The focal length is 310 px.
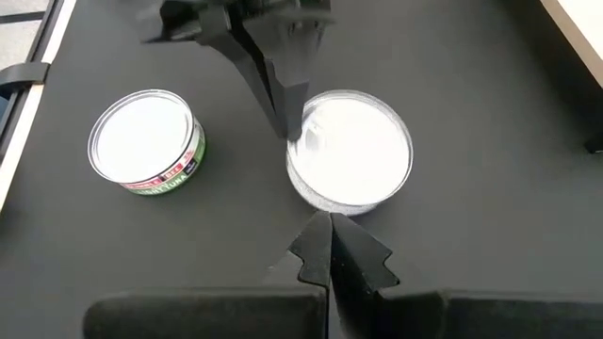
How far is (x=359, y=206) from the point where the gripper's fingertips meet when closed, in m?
0.092

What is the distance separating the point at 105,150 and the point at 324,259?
0.237 m

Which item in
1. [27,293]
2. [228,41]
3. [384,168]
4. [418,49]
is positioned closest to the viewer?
[228,41]

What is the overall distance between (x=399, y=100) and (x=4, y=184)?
0.366 metres

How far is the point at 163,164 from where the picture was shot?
231 mm

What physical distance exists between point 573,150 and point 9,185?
482 mm

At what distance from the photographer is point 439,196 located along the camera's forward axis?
0.235m

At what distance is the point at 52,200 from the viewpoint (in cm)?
26.3

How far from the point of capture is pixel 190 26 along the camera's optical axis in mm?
201

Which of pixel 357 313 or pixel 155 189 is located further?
pixel 155 189

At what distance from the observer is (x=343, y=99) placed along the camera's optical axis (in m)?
0.218

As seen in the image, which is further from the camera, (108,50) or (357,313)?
(108,50)

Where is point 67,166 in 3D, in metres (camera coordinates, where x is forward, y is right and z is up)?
(0.276, -0.215, 0.005)

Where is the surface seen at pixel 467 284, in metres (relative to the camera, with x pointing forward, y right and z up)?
(0.208, 0.114, -0.078)

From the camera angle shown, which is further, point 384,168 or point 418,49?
point 418,49

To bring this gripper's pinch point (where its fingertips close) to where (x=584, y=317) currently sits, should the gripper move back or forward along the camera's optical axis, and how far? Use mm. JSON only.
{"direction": "back", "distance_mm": 76}

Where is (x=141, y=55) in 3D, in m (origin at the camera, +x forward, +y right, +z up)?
(0.324, -0.173, 0.125)

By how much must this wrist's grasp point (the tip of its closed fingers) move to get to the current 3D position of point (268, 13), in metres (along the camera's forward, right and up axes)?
(0.049, -0.029, 0.101)

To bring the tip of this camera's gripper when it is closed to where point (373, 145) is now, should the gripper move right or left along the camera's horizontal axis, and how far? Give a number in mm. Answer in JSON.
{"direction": "right", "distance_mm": 38}

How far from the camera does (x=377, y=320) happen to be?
59 millimetres

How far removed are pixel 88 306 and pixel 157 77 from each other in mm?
214

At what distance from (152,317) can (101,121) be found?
27.0 cm

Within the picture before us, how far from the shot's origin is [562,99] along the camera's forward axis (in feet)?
0.854

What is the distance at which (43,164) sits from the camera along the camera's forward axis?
27.8 centimetres

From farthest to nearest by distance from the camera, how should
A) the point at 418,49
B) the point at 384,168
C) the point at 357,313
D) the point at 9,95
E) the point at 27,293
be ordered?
1. the point at 9,95
2. the point at 418,49
3. the point at 27,293
4. the point at 384,168
5. the point at 357,313

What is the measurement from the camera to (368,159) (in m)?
0.205

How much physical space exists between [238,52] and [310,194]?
99 mm
